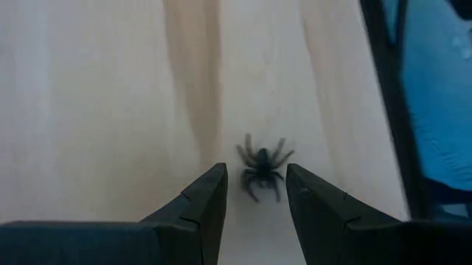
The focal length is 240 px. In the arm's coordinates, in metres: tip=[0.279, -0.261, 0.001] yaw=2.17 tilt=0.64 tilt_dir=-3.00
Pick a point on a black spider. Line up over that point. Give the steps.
Black spider: pixel (261, 168)
Going straight down, the gripper lands at: (250, 177)
Offset right in the image: about 0.006 m
Offset up in the image: about 0.004 m
Image right, in the arm's axes = (cos(yaw), sin(yaw)) = (cos(2.17), sin(2.17)) = (-0.564, 0.826)
Image up, in the arm's axes = (-sin(yaw), cos(yaw)) = (-0.826, -0.564)
Move = offset right * image right + offset up * image up = 0.006 * (-0.564, 0.826) + 0.004 * (-0.826, -0.564) = (-0.007, 0.003) m
Goal = tip + move = (0.279, -0.261) + (-0.007, 0.003) = (0.272, -0.258) m
Length of the move = sqrt((-0.007)^2 + 0.003^2) = 0.008 m
Lined up before moving (within 0.02 m)? 0.008 < 0.02, so yes
